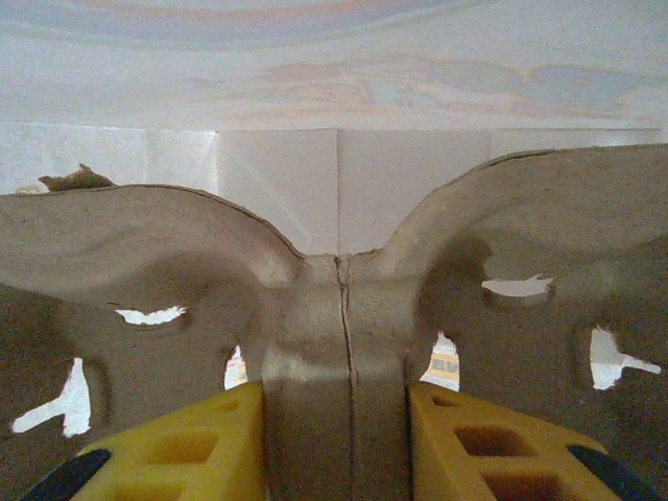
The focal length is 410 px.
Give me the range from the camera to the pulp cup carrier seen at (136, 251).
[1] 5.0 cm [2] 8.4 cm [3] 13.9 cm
2
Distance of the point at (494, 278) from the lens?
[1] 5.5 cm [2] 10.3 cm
2
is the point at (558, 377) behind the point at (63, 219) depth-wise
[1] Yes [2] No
1
